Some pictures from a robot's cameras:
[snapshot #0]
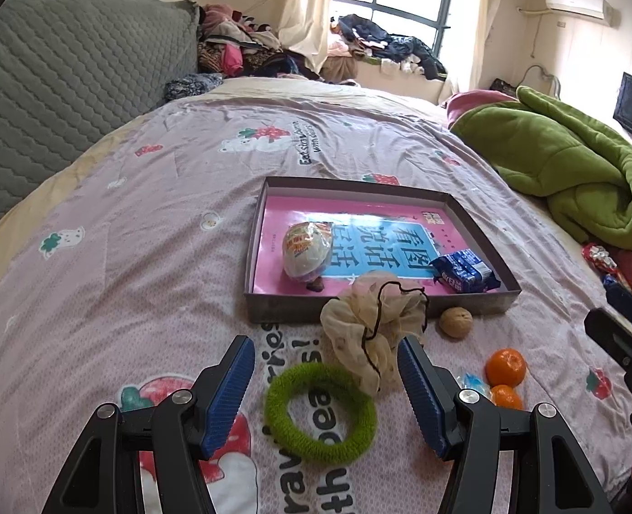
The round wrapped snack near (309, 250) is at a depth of 25 cm.
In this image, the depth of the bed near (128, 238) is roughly 29 cm.
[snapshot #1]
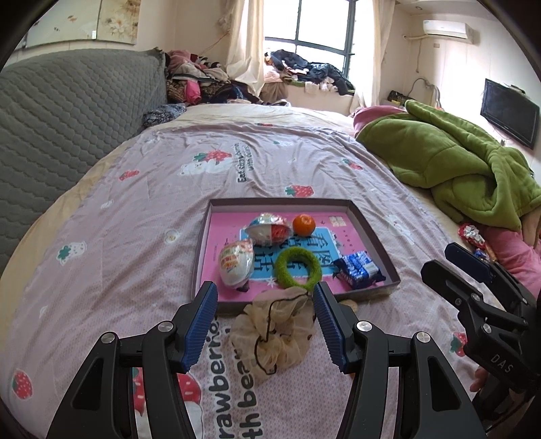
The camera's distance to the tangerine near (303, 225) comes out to 35 cm.
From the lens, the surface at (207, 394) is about 17 cm away.
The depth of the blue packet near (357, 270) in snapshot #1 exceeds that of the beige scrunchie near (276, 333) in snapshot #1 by 8 cm.
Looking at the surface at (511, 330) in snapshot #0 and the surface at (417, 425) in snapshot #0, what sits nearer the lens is the surface at (417, 425) in snapshot #0.
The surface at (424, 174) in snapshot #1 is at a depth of 56 cm.
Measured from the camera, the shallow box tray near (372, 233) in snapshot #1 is 35 cm away.
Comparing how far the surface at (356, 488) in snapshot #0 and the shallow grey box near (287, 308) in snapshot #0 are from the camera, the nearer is the surface at (356, 488) in snapshot #0.
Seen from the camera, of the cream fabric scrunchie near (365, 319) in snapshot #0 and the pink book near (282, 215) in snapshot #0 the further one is the pink book.
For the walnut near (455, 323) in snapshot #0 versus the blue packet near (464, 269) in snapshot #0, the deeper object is the blue packet.
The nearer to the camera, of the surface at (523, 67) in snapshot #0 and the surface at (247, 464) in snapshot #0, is the surface at (247, 464) in snapshot #0.
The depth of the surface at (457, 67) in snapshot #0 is 222 cm.
